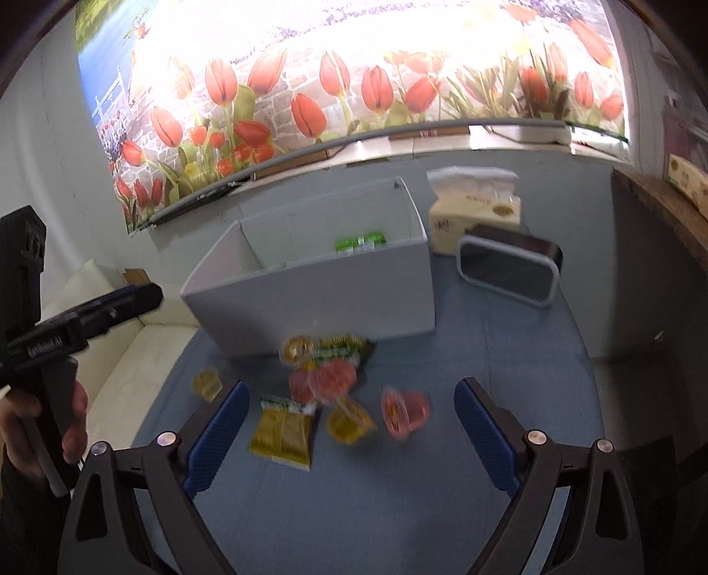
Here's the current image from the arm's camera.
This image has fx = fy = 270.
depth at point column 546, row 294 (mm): 258
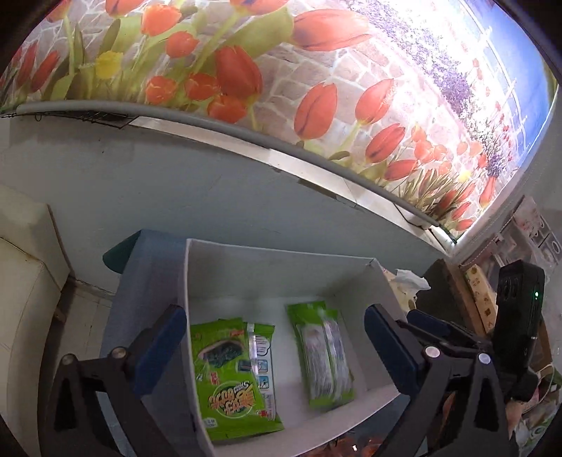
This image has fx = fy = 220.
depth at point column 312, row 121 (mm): 290
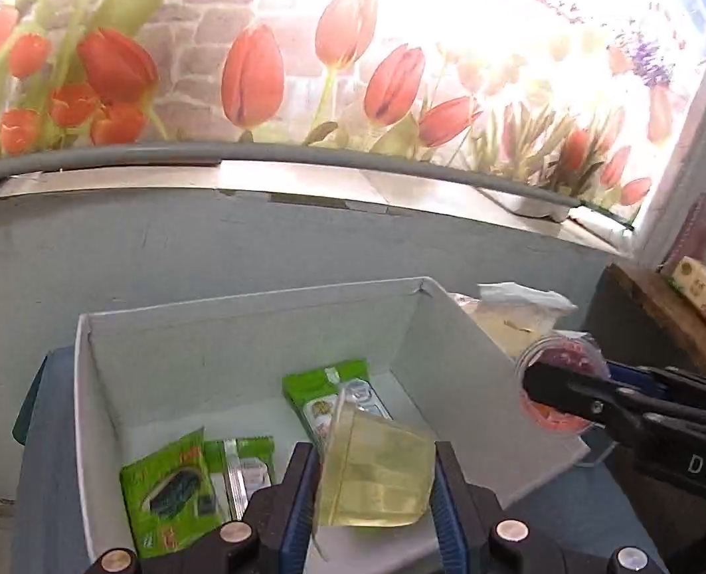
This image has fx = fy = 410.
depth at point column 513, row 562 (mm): 59
